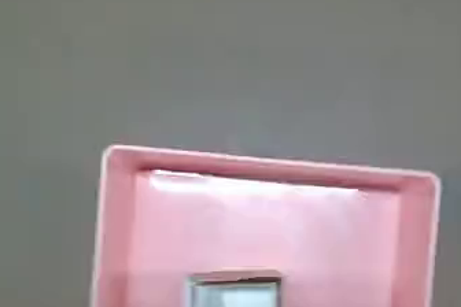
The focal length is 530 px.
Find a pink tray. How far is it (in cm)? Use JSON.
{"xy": [124, 292], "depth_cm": 58.9}
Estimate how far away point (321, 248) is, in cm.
60.4
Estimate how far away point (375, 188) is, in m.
0.600
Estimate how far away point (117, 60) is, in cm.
59.9
